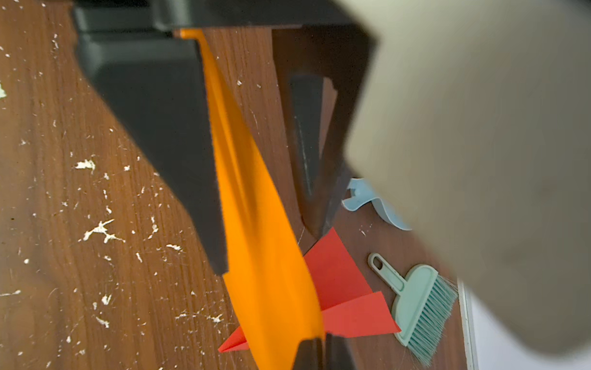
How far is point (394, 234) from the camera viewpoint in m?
0.531

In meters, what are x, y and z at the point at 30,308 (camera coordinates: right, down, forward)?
(-0.231, 0.100, 0.296)

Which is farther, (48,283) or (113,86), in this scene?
(48,283)

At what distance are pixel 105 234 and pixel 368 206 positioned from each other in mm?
349

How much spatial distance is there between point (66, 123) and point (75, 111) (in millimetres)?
13

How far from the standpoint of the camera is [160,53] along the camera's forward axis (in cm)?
7.0

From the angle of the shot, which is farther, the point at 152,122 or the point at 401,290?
the point at 401,290

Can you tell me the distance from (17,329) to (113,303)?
2.78 inches

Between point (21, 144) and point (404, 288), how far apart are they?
1.657 feet

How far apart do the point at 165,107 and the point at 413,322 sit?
539 mm

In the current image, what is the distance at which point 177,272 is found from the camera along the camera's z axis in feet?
1.175

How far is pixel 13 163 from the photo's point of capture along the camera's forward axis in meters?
0.295

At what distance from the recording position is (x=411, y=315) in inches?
20.39

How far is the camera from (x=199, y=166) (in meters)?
0.093

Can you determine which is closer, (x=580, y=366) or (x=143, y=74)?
(x=143, y=74)

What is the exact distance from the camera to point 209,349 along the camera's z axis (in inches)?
14.59

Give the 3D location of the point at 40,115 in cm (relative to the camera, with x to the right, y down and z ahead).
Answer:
(-23.3, -6.0, 30.6)

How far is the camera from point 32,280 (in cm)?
29.8

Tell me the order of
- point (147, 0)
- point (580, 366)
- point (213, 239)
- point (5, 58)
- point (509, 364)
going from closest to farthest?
point (147, 0) < point (213, 239) < point (5, 58) < point (580, 366) < point (509, 364)

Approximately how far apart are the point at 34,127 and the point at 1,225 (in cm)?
8.4

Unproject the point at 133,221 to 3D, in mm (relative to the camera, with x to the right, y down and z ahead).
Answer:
(-164, 35, 339)

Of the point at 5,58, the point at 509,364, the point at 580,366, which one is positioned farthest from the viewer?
the point at 509,364

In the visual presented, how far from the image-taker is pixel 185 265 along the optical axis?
363mm
